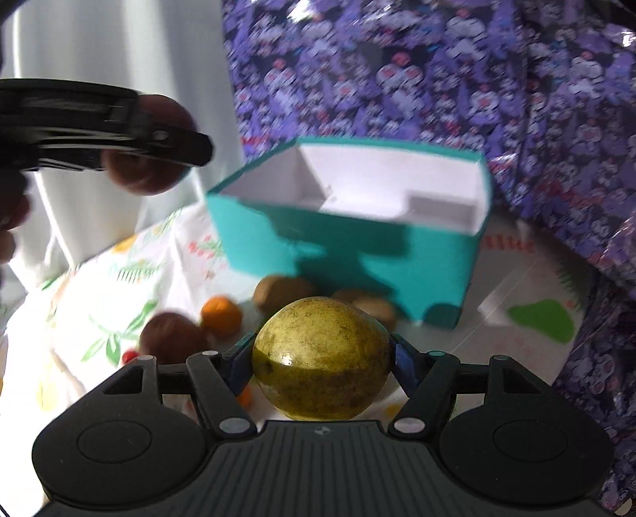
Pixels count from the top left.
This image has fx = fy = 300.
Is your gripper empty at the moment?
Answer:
No, there is a round yellow-green fruit between its jaws.
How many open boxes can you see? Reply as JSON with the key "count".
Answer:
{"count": 1}
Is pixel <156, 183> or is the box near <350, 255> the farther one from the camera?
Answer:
box near <350, 255>
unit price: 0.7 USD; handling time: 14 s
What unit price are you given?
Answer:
0.7 USD
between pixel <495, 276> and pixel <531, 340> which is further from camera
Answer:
pixel <495, 276>
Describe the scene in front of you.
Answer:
My black gripper is around a round yellow-green fruit with dark speckles, above a white cloth with a colourful plant print. Behind it are an open container, several brown round items and a small orange one, with a shiny purple patterned sheet at the back. At the upper left, another black gripper holds a brown round object.
